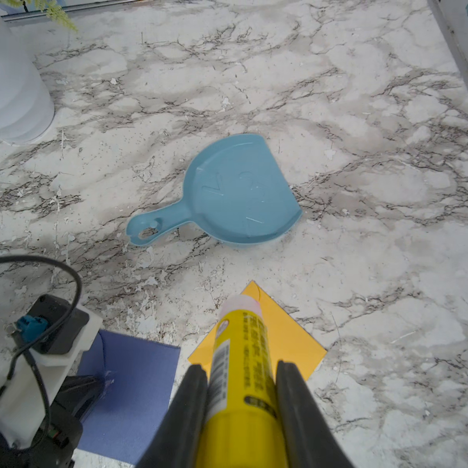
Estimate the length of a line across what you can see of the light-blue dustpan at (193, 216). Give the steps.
Actual span ≈ 19.4 cm
Edges: (141, 245), (280, 171)
Span in the image = √((280 - 141)² + (245 - 171)²) = 157 px
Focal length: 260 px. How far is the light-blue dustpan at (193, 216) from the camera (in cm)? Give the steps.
Distance from the camera = focal length × actual span / span in the image = 260 × 19.4 / 157 = 32.1 cm
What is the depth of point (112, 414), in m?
0.280
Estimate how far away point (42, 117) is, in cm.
37.1
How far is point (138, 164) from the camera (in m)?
0.364
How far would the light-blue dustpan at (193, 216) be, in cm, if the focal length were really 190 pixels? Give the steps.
Distance from the camera = focal length × actual span / span in the image = 190 × 19.4 / 157 = 23.5 cm
